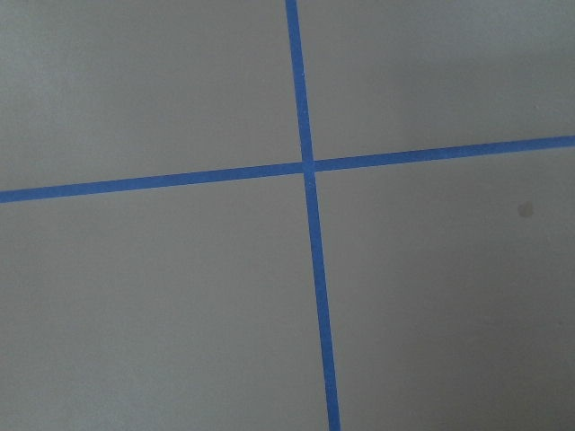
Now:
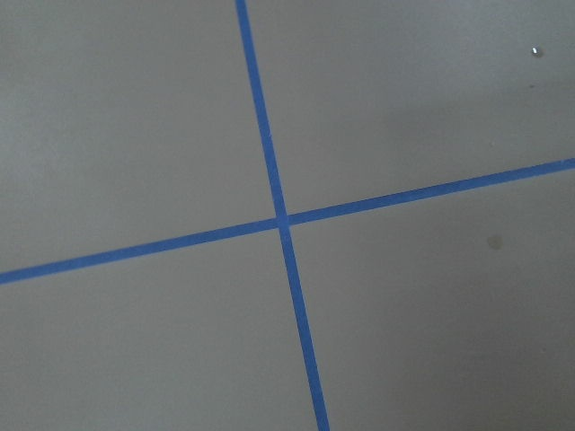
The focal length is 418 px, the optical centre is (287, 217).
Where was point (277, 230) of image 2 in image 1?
[301, 175]
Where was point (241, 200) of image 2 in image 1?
[267, 140]
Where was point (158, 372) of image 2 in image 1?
[168, 307]
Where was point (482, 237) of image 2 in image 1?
[512, 203]
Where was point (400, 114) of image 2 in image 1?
[444, 65]
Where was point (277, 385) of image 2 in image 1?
[286, 331]
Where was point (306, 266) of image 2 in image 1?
[328, 215]
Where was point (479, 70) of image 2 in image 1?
[533, 26]
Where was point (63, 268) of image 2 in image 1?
[76, 193]
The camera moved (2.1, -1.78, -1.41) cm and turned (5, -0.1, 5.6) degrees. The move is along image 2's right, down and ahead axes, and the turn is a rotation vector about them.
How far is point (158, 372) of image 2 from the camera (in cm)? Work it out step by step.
Match in image 1: (168, 307)
Lens distortion: small
With the camera's turn undone = (168, 307) rotated by (-5, 0.1, -5.6) degrees = (177, 357)
Disparity in x = 177 - 158 = 19 px
Pixels from centre = 177 - 287 = -110 px
Depth = (focal length × move right - pixels from centre × move ahead) / disparity = (418 × 2.1 - (-110) × (-1.41)) / 19 = (877.8 - 155.1) / 19 = 722.7 / 19 = 38.0 cm
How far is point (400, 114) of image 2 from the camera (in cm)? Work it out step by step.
Match in image 1: (444, 65)
Lens distortion: small
With the camera's turn undone = (444, 65) rotated by (-5, 0.1, -5.6) degrees = (427, 91)
Disparity in x = 427 - 400 = 27 px
Pixels from centre = 427 - 287 = 140 px
Depth = (focal length × move right - pixels from centre × move ahead) / disparity = (418 × 2.1 - 140 × (-1.41)) / 27 = (877.8 - (-197.4)) / 27 = 1075.2 / 27 = 39.8 cm
